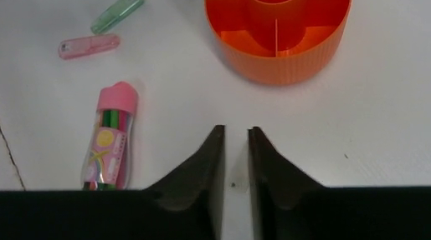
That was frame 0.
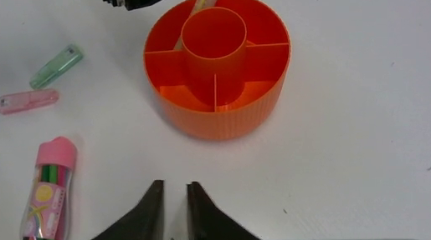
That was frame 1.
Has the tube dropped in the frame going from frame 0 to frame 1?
yes

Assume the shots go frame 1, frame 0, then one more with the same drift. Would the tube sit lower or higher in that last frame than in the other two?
higher

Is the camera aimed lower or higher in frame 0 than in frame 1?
lower

